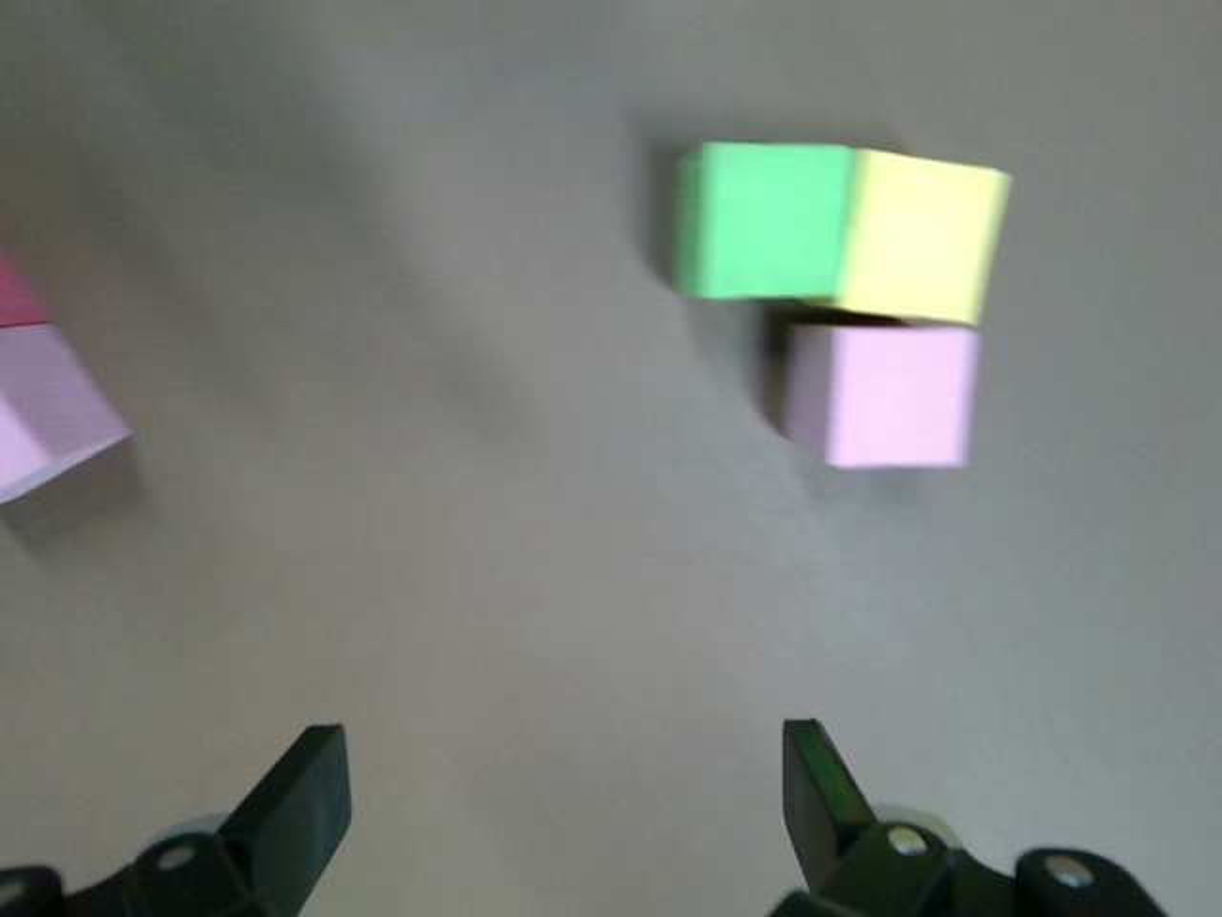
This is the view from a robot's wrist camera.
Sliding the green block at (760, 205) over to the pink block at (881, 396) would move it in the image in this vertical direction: down.
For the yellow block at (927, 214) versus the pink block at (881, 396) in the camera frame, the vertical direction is up.
